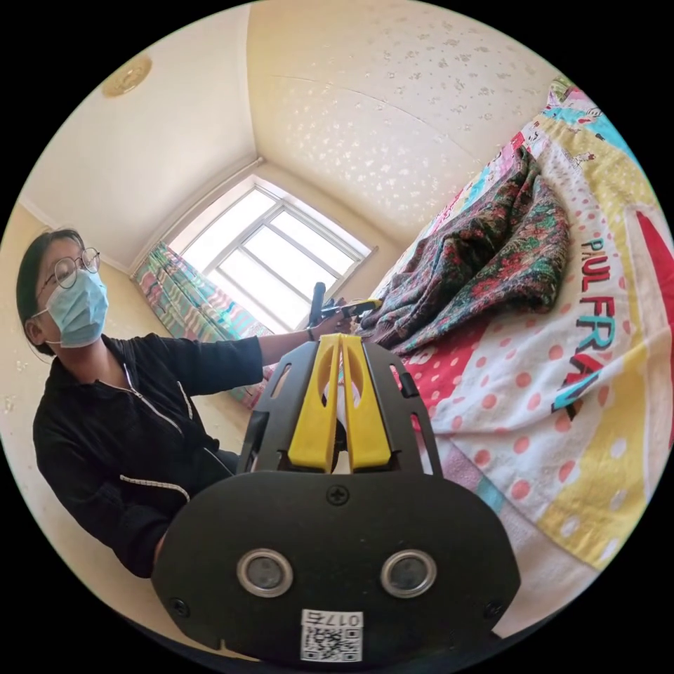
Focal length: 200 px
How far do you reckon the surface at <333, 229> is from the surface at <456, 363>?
2583 mm.
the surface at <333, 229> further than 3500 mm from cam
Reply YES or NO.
NO.
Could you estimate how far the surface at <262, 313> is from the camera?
2136 mm.
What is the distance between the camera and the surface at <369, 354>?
101 mm.
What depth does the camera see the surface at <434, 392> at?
155 mm.
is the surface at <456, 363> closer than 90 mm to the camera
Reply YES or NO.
NO.
